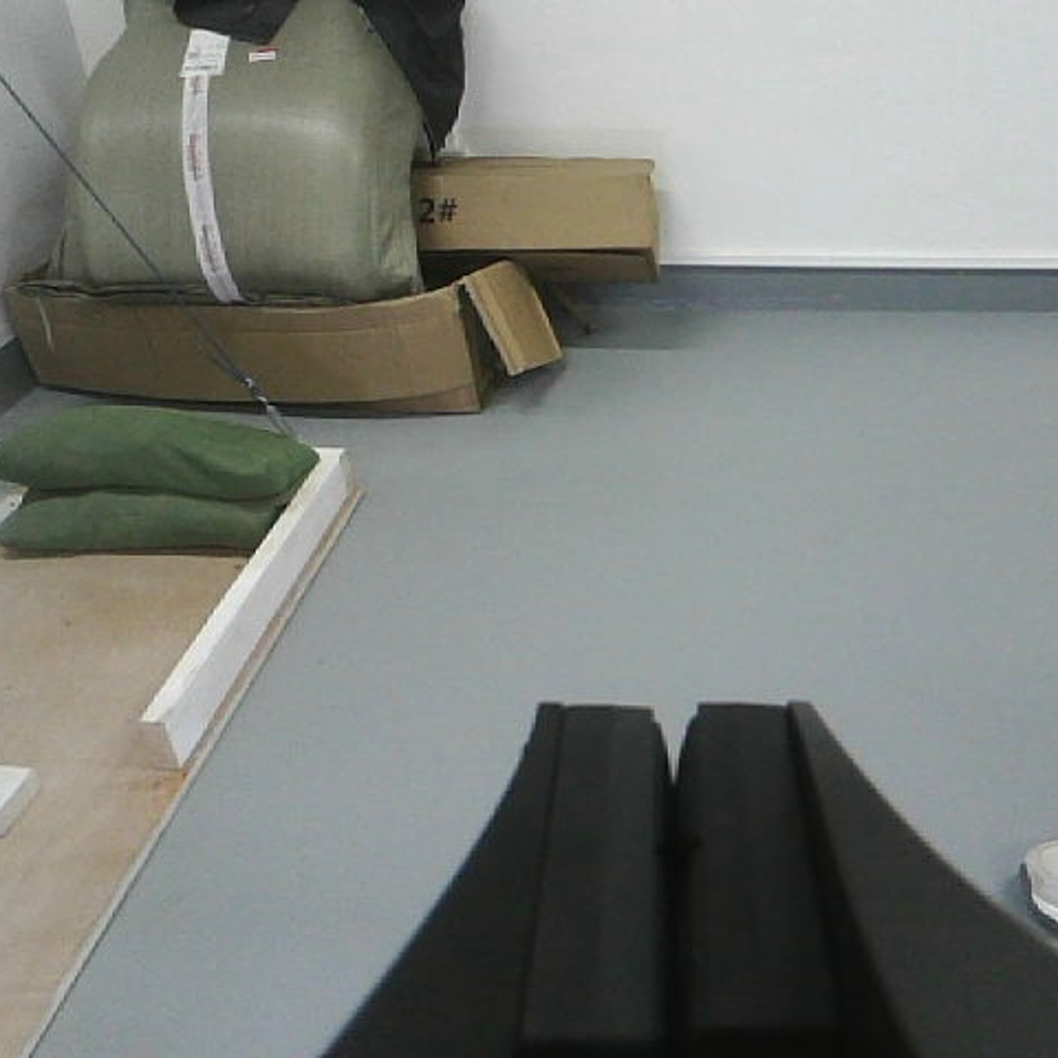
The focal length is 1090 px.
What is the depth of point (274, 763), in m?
1.35
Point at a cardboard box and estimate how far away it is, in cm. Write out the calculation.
Position in the image: (574, 219)
Edges: (535, 159), (535, 276)
Apparent size = 276 − 159 = 117 px
Real size ≈ 24.7 cm
Depth = focal length × real size ÷ apparent size = 1090 × 24.7 ÷ 117 = 230.1 cm
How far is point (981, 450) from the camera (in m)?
1.99
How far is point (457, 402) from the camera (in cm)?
212.9
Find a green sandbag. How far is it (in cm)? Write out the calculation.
Position in the image: (93, 446)
Edges: (145, 490), (150, 409)
Apparent size = √((150 − 145)² + (490 − 409)²) = 81 px
Real size ≈ 12.7 cm
Depth = focal length × real size ÷ apparent size = 1090 × 12.7 ÷ 81 = 170.9 cm
